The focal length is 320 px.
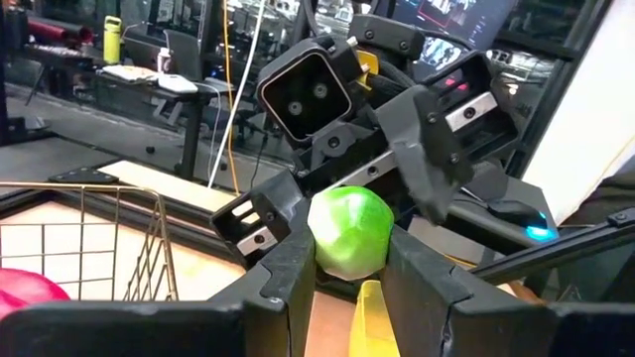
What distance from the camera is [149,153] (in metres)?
2.611

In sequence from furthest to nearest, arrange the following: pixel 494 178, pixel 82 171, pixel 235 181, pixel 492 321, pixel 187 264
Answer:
1. pixel 235 181
2. pixel 494 178
3. pixel 82 171
4. pixel 187 264
5. pixel 492 321

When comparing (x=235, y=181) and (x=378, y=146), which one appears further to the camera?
(x=235, y=181)

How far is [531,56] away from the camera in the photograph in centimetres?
302.9

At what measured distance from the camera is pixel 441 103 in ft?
0.611

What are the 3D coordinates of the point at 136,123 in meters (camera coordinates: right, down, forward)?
(-1.834, -0.587, 3.178)

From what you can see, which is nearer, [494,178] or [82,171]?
[82,171]

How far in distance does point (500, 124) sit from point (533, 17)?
3670 mm

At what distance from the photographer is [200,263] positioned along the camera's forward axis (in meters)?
0.399

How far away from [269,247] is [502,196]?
782 mm

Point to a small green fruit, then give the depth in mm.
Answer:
(348, 233), 95 mm

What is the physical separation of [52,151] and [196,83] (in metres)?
1.354

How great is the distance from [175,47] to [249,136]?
3.327ft

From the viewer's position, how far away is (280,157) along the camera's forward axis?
3.146 meters

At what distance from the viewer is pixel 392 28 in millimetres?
243

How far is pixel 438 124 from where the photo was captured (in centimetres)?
16.8

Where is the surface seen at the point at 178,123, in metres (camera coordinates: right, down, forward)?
(-1.109, -0.459, 2.492)

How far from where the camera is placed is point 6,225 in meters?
0.356
